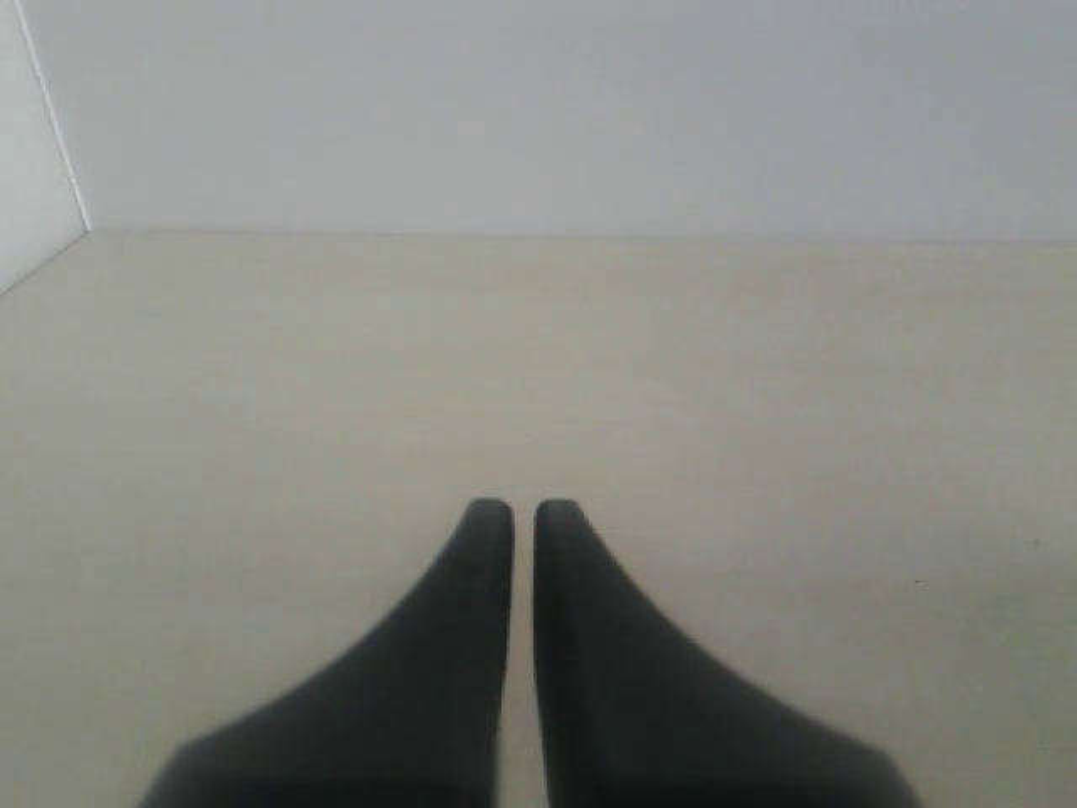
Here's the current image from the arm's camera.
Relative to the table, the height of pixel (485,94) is 12.0cm.
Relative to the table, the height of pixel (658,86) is 12.4cm.
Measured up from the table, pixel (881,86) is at 12.1cm.
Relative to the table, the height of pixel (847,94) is 11.6cm.
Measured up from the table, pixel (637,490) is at 0.0cm.
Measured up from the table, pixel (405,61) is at 14.6cm.
